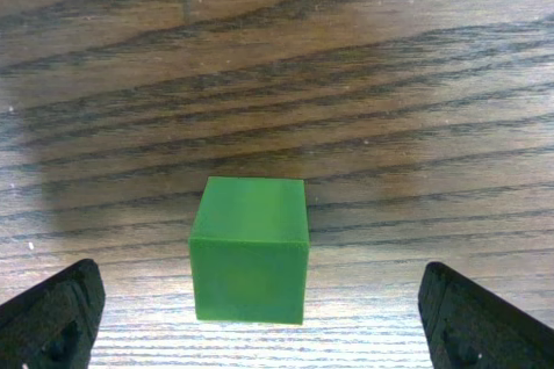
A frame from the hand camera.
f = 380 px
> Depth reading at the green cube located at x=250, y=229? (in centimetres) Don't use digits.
Eight centimetres.
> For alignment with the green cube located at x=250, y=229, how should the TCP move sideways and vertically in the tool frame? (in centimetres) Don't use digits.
Zero centimetres left, then two centimetres up.
